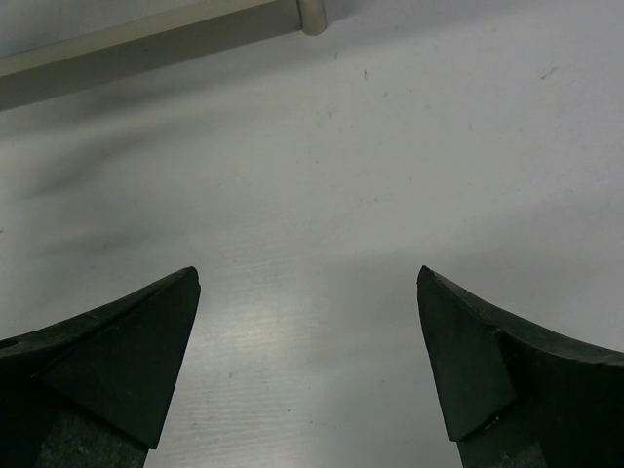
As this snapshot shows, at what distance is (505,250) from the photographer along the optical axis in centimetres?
26.1

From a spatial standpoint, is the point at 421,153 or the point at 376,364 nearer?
the point at 376,364

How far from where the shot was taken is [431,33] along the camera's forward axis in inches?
13.42

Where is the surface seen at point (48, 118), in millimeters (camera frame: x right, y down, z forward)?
(-264, -110, 367)

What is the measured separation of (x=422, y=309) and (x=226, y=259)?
0.181 meters

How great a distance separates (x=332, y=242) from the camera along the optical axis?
28.0cm

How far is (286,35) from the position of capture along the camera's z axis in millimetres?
364

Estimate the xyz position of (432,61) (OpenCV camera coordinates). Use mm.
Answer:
(97, -147, 329)

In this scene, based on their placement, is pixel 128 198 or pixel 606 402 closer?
pixel 606 402

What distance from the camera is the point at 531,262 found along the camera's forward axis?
0.838 ft

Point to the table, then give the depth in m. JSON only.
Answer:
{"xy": [309, 283], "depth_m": 0.271}

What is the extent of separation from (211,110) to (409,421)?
293 millimetres

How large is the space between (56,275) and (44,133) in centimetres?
15.1

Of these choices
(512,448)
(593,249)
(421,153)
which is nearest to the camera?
(512,448)

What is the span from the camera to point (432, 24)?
34.5 cm

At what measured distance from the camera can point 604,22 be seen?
12.59 inches

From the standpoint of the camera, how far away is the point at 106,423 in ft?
0.287

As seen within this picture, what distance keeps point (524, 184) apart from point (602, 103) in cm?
9.6
